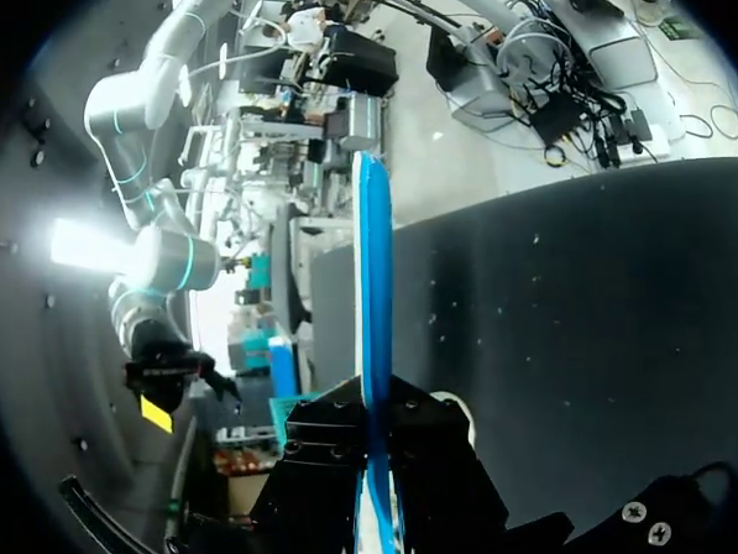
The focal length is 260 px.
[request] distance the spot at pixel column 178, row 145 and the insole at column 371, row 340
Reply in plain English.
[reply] That's roughly 496 cm.
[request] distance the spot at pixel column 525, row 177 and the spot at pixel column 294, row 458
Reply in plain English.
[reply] That's roughly 98 cm.
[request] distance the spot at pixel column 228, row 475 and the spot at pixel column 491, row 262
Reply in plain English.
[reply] That's roughly 444 cm.
